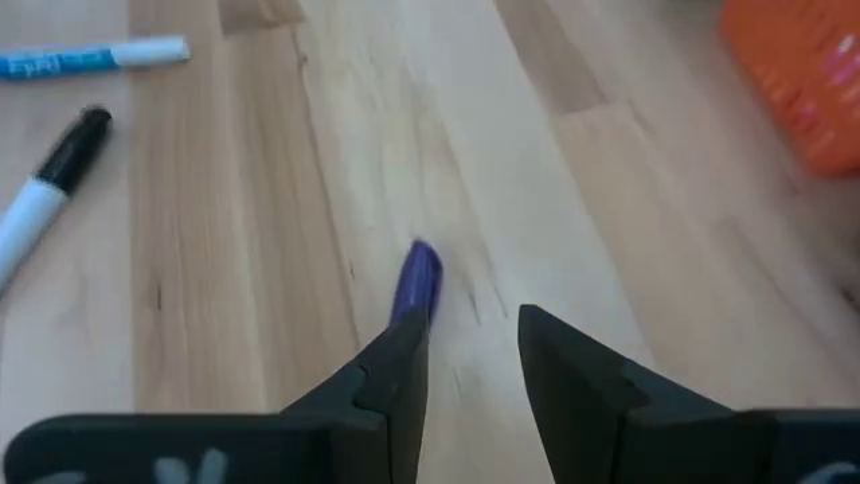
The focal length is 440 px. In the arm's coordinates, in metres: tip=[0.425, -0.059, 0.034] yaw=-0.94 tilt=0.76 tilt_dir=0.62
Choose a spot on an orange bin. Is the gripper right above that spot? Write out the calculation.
Orange bin: at (793, 38)
Going straight down, the gripper lands at: (459, 349)
Gap right in the picture ≈ 0.128 m
Gap up in the picture ≈ 0.112 m
Picture right, in the arm's axes = (cos(yaw), sin(yaw)) = (cos(-0.94), sin(-0.94)) = (0.590, -0.808)
Picture up, in the arm's axes = (-sin(yaw), cos(yaw)) = (0.808, 0.590)
Move = gap right × picture right + gap up × picture up = 0.128 × (0.590, -0.808) + 0.112 × (0.808, 0.590) = (0.166, -0.037) m
Goal = tip + move = (0.425, -0.059) + (0.166, -0.037) = (0.591, -0.096) m
Length of the move = √(0.166² + (-0.037)²) = 0.170 m
Lined up (within 0.02 m)? 0.170 ≥ 0.02, so no
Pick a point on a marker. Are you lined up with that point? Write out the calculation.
Marker: at (43, 196)
Going straight down, the gripper lands at: (459, 349)
Gap right in the picture ≈ -0.156 m
Gap up in the picture ≈ 0.053 m
Picture right, in the arm's axes = (cos(yaw), sin(yaw)) = (cos(-0.94), sin(-0.94)) = (0.590, -0.808)
Picture up, in the arm's axes = (-sin(yaw), cos(yaw)) = (0.808, 0.590)
Move = gap right × picture right + gap up × picture up = -0.156 × (0.590, -0.808) + 0.053 × (0.808, 0.590) = (-0.049, 0.157) m
Goal = tip + move = (0.425, -0.059) + (-0.049, 0.157) = (0.376, 0.098) m
Length of the move = √((-0.049)² + 0.157²) = 0.164 m
Lined up (within 0.02 m)? 0.164 ≥ 0.02, so no
